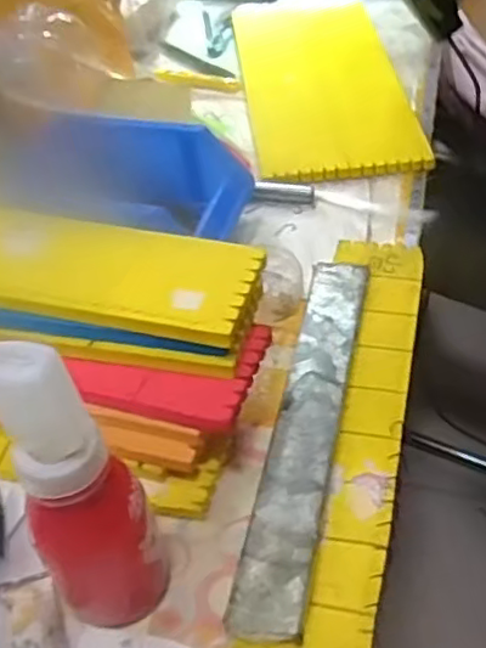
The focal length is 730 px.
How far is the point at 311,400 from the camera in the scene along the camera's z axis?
1.541 feet

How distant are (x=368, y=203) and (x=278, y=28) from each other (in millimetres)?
335

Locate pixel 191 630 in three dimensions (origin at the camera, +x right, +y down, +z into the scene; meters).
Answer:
(-0.028, 0.166, 0.400)

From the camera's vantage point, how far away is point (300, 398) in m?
0.472

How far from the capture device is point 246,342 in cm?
45.1

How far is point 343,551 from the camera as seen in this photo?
406mm

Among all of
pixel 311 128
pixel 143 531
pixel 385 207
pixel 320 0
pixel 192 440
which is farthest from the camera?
pixel 320 0

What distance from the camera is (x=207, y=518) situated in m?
0.440

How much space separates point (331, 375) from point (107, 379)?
14.5 cm

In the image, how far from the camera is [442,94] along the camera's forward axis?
0.877 meters

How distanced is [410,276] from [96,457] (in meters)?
0.313

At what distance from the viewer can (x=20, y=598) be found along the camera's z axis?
0.402 m

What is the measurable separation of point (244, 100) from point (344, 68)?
0.114m

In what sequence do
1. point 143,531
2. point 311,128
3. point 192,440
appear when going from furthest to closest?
point 311,128, point 192,440, point 143,531

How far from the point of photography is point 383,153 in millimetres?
667

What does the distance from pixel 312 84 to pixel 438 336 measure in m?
0.768

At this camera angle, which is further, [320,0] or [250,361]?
[320,0]

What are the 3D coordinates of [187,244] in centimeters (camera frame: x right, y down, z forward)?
(-3.5, -5.1, 47.1)

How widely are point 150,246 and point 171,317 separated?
6.8cm

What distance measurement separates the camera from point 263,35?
84.8 centimetres

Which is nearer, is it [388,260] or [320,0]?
[388,260]

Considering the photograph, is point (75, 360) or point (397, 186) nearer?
point (75, 360)

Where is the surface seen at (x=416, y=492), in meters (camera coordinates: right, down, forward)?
(0.311, 0.303, 1.289)
